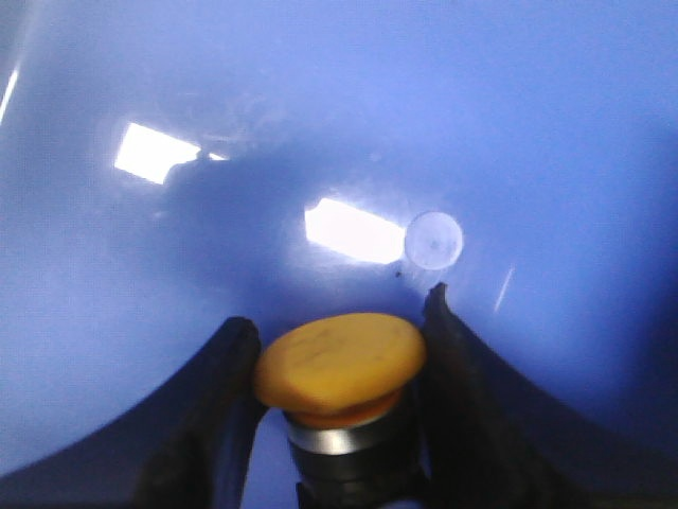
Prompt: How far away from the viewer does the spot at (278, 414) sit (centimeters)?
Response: 13.2

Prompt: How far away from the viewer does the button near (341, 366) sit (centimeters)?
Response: 10.3

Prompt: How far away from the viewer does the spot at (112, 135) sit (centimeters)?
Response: 12.4

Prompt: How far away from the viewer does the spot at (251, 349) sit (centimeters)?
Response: 11.0

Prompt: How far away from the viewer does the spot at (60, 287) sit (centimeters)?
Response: 12.4

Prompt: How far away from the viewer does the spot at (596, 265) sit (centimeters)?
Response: 14.3

